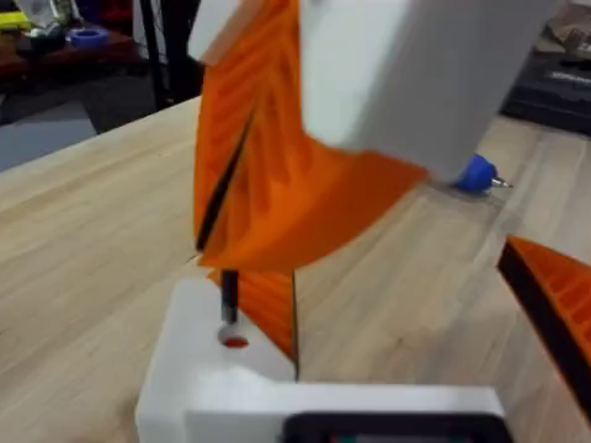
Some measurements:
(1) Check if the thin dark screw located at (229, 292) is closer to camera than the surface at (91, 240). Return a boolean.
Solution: true
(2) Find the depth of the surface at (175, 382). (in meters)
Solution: 0.109m
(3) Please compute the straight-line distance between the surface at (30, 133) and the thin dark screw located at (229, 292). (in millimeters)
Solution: 1207mm
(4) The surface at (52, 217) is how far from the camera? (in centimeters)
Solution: 50.2cm
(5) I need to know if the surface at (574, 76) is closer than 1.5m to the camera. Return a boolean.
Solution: true
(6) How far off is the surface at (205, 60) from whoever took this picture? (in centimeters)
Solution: 14.7cm
